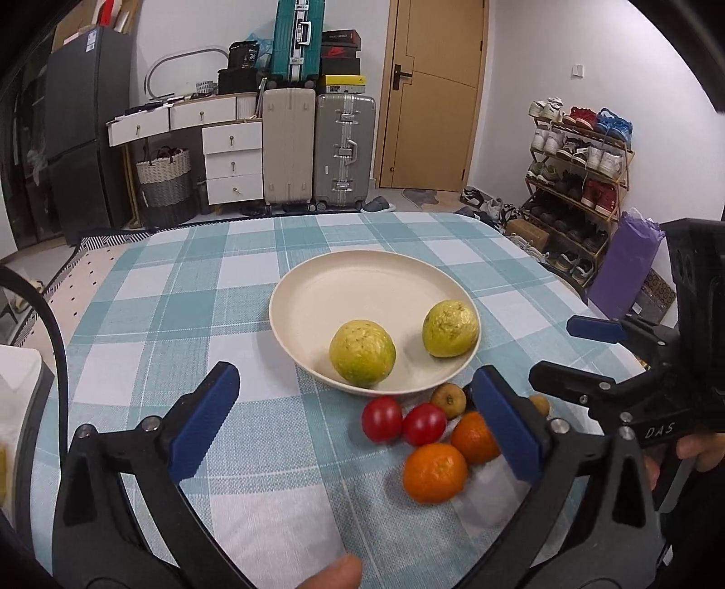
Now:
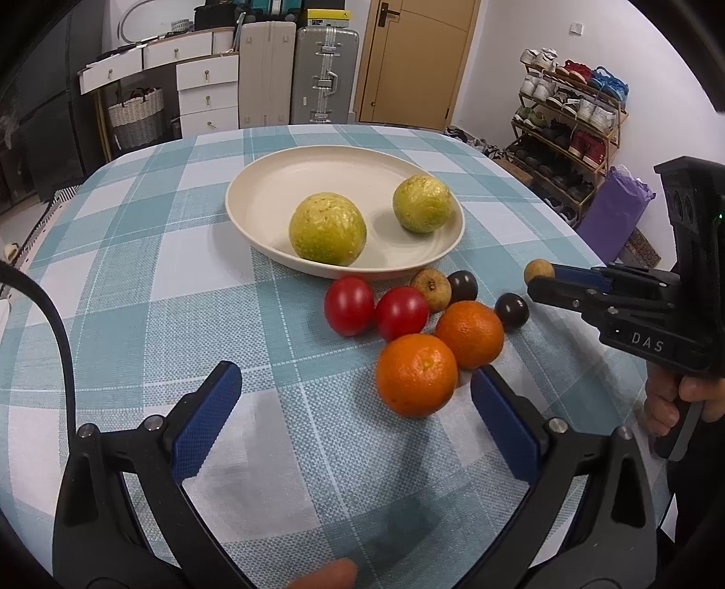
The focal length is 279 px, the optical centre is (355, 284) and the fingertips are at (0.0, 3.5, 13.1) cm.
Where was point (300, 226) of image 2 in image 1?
[340, 352]
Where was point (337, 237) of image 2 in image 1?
[371, 362]
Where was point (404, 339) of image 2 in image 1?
[425, 448]
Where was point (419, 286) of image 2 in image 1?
[439, 402]
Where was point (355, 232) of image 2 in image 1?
[386, 356]
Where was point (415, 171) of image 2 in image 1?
[438, 276]
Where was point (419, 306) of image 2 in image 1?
[438, 420]
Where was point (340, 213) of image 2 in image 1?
[374, 342]
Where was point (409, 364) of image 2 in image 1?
[428, 470]
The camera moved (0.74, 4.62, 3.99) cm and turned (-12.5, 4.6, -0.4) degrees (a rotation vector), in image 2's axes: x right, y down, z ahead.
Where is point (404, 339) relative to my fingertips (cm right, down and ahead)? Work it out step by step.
In image 1: (425, 448)
Lens distortion: too large to triangulate
Estimated depth ≈ 14.6 cm
Right of the camera ≈ 2.7 cm
Down from the camera ≈ 3.0 cm
From the fingertips = (right, down, depth) − fingertips = (2.7, 3.0, 14.6) − (0.0, 3.5, 13.1) = (2.7, -0.5, 1.5) cm
Between the fingers? no
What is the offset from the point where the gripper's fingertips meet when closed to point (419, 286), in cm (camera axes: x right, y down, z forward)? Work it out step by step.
In image 1: (439, 402)
Lens distortion: too large to triangulate
Estimated depth ≈ 18.4 cm
Right of the camera = (x − centre x) × depth ÷ focal length = (419 − 355) × 18.4 ÷ 279 = 4.2 cm
Down from the camera = (y − centre y) × depth ÷ focal length = (286 − 284) × 18.4 ÷ 279 = 0.1 cm
From the fingertips = (right, down, depth) − fingertips = (4.2, 0.1, 18.4) − (0.0, 3.5, 13.1) = (4.2, -3.4, 5.3) cm
Between the fingers? no
